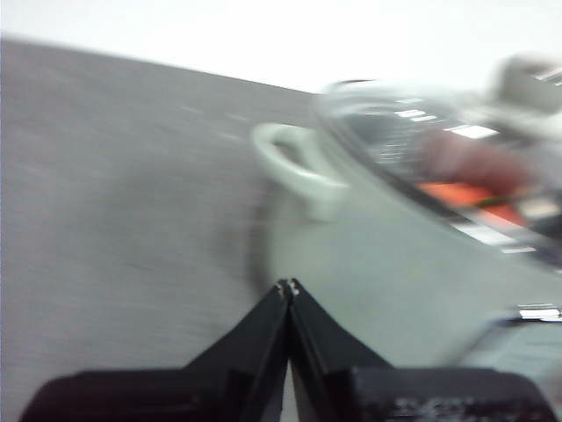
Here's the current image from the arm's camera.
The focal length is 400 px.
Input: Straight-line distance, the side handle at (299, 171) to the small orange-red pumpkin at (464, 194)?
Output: 14.1 cm
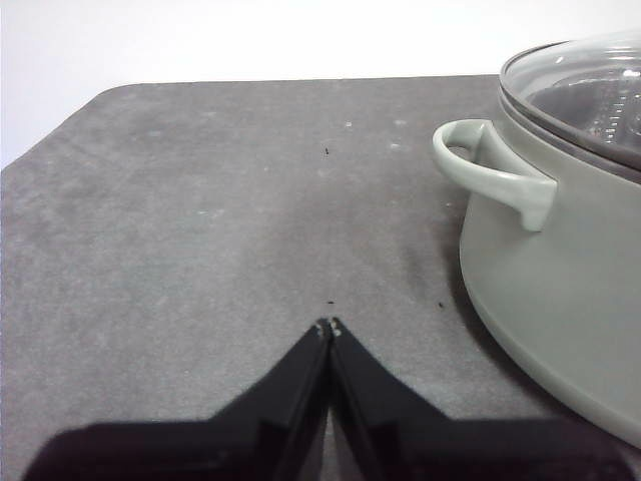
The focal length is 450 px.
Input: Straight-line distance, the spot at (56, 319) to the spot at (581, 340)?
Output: 30.8 cm
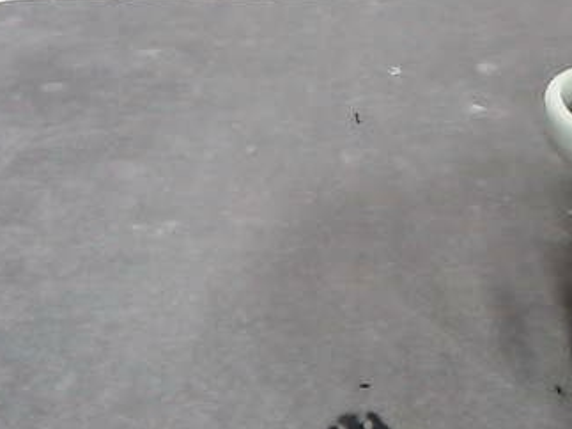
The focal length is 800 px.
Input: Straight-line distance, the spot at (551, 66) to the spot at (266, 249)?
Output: 29.7 cm
